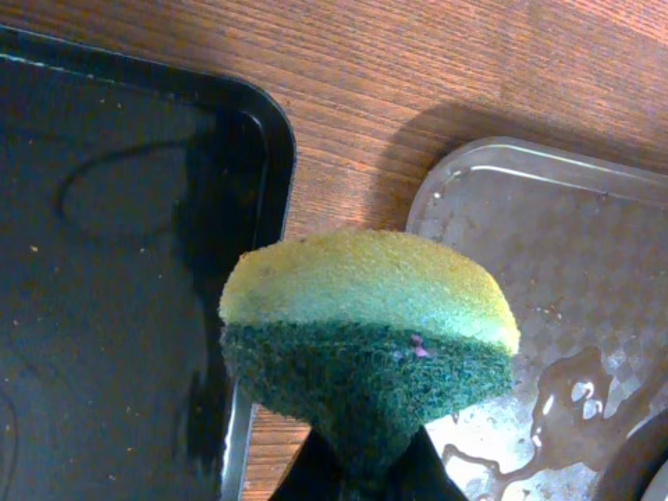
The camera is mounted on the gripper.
The spot at (227, 263) — depth? In centimetres, please. Number only. -> 21.5
Checking: how far is the spot at (279, 397) from the spot at (100, 43)? In centimetres, please. Number only. -> 17.5
Could you tell me how far apart the spot at (150, 363) and the spot at (501, 320) really are? In centimetres, please. Number only. -> 18.4
closer to camera: the spot at (643, 343) or the spot at (279, 397)? -> spot at (279, 397)
